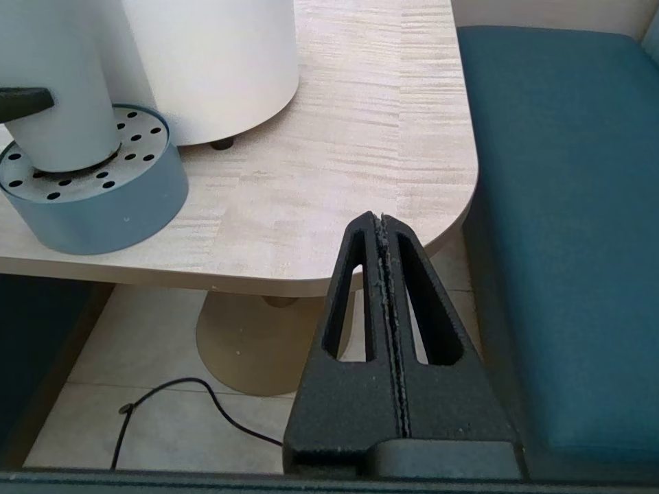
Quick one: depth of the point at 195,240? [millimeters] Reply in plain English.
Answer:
Maybe 318 millimetres.
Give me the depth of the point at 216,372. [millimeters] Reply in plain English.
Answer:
About 992 millimetres.
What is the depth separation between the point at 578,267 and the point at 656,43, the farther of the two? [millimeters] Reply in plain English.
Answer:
Approximately 515 millimetres.
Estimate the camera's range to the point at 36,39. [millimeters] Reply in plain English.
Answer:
Depth: 239 millimetres.
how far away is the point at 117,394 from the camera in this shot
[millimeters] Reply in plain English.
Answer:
Close to 963 millimetres.
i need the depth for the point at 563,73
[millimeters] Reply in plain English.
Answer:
1024 millimetres.
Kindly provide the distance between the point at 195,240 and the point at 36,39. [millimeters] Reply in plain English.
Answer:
Looks like 147 millimetres.
